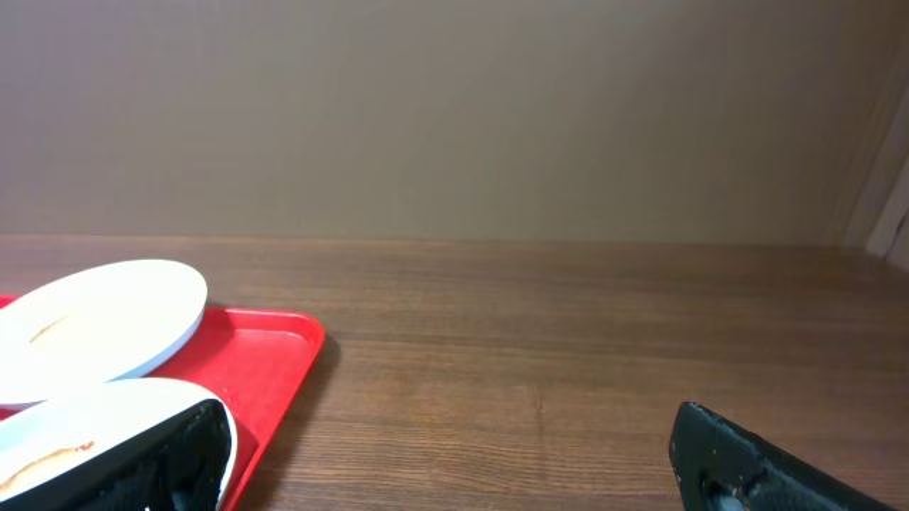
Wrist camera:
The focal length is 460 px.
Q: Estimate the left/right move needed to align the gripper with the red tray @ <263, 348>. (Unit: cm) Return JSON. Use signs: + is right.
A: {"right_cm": -16.8}
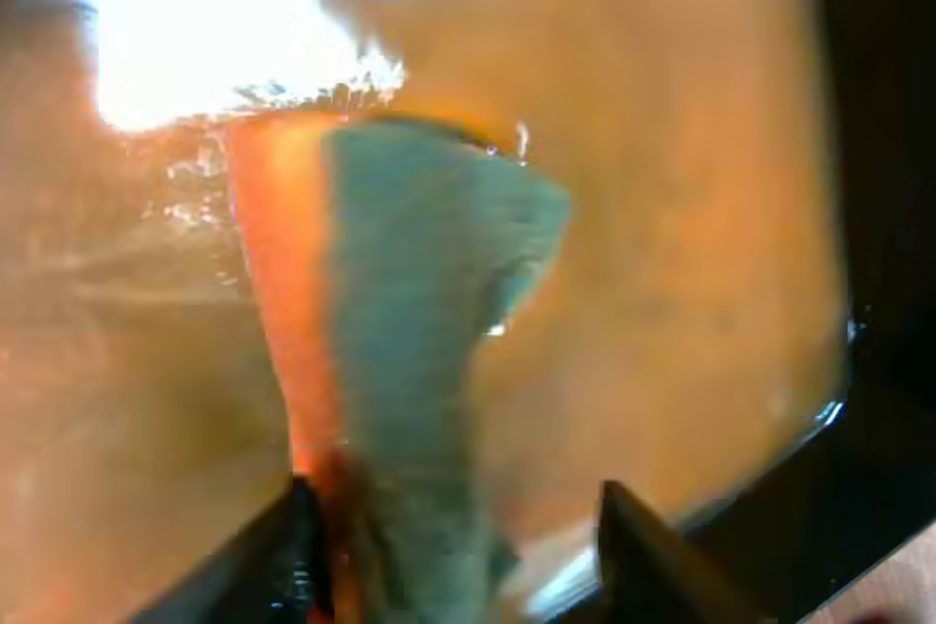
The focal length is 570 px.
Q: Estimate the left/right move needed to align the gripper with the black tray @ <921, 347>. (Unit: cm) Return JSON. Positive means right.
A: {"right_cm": 12.3}
